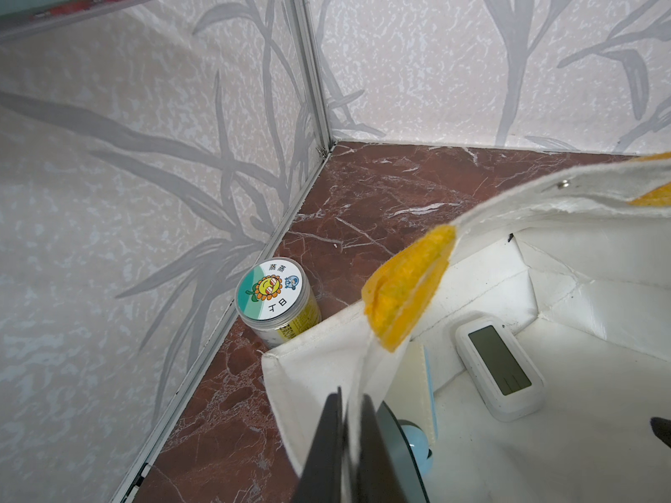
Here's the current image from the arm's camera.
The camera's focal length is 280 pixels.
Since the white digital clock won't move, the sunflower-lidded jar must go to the right in the image to meet it.
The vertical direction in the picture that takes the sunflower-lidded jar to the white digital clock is down.
